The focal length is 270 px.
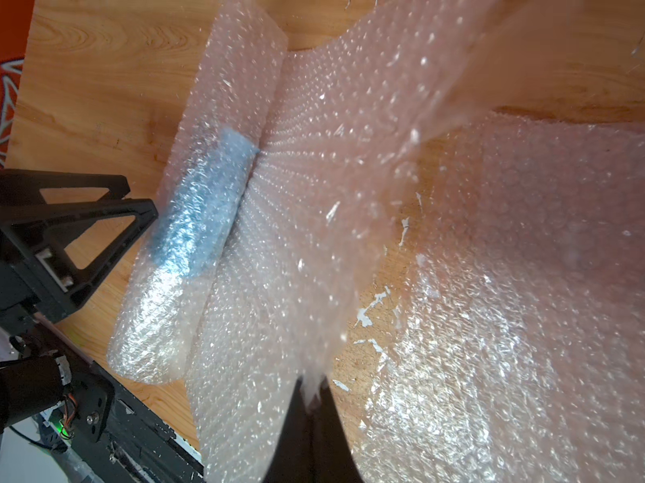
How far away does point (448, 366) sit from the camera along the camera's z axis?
7.95 inches

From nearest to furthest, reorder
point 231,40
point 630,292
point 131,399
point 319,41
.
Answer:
point 630,292
point 231,40
point 319,41
point 131,399

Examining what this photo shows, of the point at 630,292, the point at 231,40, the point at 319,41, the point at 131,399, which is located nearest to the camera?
the point at 630,292

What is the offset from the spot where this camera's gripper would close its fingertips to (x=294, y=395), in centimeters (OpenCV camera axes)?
(-0.6, -0.5, -1.3)

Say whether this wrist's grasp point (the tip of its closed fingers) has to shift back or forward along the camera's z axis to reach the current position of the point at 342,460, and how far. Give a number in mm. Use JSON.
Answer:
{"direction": "back", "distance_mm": 34}

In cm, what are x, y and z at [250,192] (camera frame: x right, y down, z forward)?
(-6.5, -4.2, 24.2)

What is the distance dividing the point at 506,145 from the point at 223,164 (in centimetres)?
21.4

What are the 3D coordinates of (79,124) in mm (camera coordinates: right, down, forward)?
(-338, -152, 359)

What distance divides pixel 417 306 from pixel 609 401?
0.12 metres

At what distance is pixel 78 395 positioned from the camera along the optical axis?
343mm

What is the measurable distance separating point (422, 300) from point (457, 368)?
49 millimetres

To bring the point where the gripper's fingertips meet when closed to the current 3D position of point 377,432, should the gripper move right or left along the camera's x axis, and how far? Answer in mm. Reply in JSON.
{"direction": "right", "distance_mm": 46}

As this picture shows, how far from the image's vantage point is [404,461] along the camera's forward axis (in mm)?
211

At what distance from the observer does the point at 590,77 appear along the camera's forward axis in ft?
0.58

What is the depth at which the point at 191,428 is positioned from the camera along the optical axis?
284mm

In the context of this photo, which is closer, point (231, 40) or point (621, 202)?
point (621, 202)

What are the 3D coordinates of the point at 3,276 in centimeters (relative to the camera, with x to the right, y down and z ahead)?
(-20.3, 2.1, 16.4)

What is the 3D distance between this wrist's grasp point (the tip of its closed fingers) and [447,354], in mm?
144

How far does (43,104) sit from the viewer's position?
0.39 metres

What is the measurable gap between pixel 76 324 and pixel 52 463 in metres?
0.19

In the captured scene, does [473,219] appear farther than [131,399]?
No

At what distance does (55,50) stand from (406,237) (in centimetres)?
55.8

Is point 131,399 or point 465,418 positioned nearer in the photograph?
point 465,418

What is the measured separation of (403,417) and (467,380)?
55mm

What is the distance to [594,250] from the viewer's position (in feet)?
0.58

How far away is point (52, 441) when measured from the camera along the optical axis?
368mm

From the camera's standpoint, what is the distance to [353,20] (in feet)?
0.75
